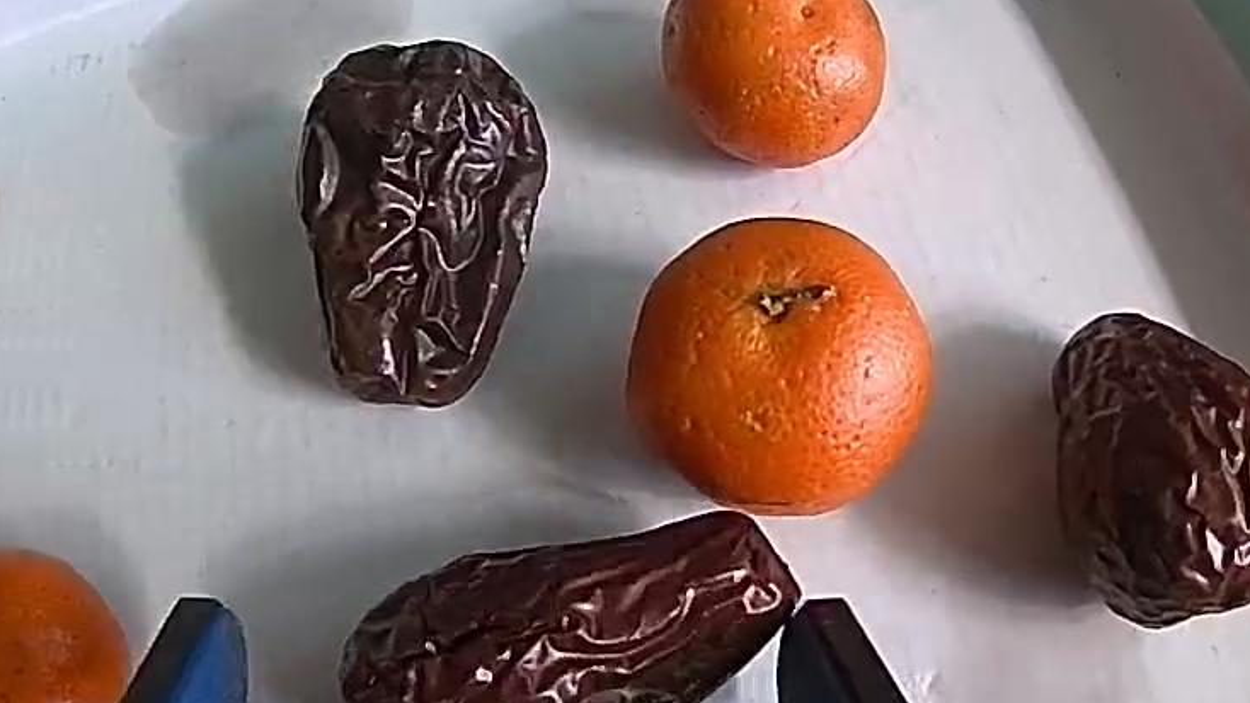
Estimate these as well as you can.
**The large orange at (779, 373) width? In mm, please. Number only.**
36

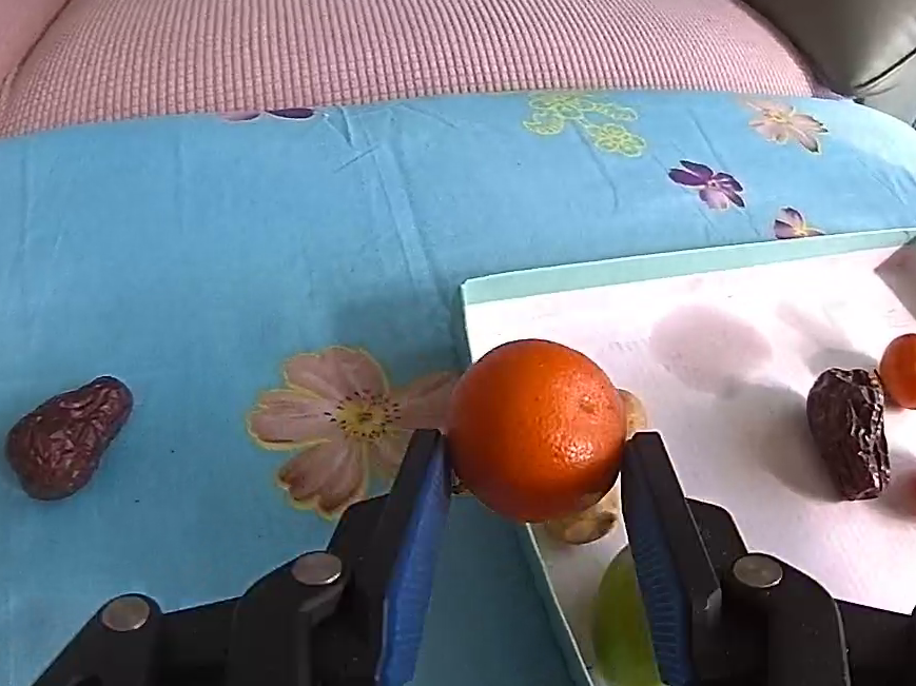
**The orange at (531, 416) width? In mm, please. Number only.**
32

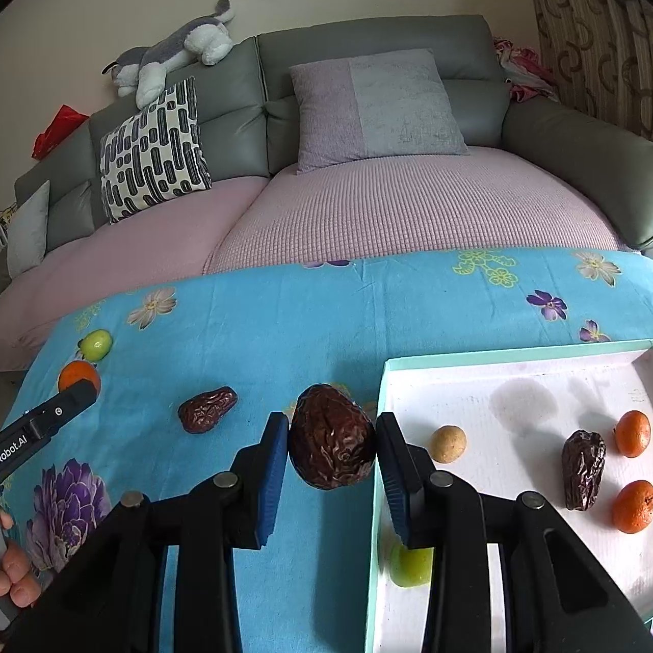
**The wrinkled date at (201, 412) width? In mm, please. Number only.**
28

